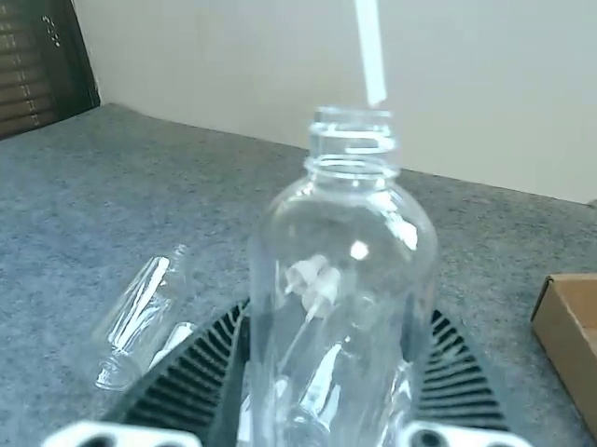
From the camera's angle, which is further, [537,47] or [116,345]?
[537,47]

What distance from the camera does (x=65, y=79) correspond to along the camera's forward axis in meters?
0.654

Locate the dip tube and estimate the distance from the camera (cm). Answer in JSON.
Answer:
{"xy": [370, 51], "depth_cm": 43.5}

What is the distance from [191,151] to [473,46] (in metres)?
0.342

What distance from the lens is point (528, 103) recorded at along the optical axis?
387 millimetres

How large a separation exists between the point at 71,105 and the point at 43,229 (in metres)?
0.373

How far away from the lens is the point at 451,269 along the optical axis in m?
0.327

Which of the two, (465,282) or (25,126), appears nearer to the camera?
(465,282)

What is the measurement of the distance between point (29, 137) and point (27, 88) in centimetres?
9.4

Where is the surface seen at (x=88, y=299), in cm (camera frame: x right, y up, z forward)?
(-16.1, -5.5, 30.8)

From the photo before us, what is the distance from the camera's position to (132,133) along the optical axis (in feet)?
1.950

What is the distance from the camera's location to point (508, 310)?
28.9 centimetres

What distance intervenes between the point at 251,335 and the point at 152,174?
0.415m

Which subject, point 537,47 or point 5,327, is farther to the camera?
point 537,47

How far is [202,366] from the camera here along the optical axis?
0.094 meters

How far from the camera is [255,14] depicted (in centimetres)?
47.8

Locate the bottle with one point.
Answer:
(338, 290)

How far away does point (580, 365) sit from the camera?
0.725 feet

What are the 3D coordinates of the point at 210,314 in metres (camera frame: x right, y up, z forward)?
(-0.068, -0.063, 0.291)
